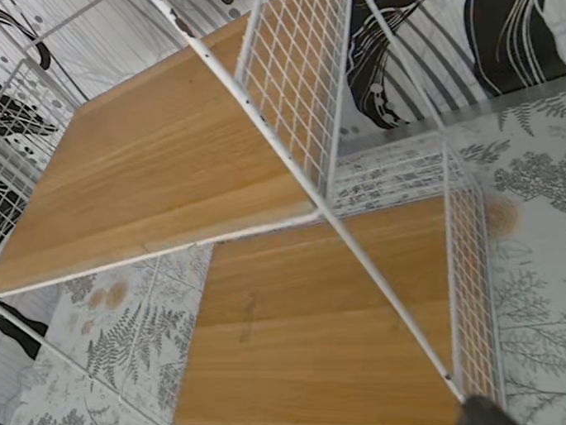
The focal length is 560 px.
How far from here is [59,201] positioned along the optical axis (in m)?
0.414

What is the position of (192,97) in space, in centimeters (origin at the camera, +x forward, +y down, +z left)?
(38.2, -7.6, 6.5)

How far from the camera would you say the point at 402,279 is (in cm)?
51.1

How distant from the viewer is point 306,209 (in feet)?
0.866

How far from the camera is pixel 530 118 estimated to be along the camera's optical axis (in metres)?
0.544

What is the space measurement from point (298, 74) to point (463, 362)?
0.201m

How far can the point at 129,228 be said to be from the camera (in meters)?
0.333

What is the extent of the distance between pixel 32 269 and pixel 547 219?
1.293ft

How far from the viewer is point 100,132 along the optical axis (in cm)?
43.9

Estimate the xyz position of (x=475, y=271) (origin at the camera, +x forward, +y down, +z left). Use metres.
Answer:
(0.467, 0.036, -0.139)

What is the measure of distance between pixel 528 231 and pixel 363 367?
0.164m

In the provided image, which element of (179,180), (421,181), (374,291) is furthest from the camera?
(421,181)

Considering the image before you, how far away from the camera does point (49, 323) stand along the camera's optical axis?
837 mm

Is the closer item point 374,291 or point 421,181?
point 374,291

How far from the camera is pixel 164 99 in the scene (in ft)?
1.324

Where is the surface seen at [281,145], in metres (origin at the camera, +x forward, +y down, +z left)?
(0.234, -0.027, 0.002)

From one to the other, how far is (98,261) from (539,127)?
400 mm

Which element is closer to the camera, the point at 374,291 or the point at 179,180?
the point at 179,180

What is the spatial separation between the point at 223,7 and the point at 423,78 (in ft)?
0.715

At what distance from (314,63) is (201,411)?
353 mm

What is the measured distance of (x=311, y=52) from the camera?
32.6cm

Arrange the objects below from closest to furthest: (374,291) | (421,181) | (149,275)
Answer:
(374,291), (421,181), (149,275)
